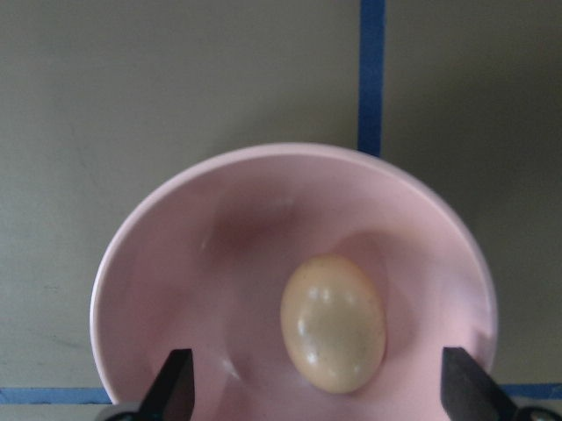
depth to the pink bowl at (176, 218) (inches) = 5.6
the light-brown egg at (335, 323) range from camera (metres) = 0.158
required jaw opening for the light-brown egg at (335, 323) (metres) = 0.042
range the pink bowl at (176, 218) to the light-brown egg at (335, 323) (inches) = 2.8
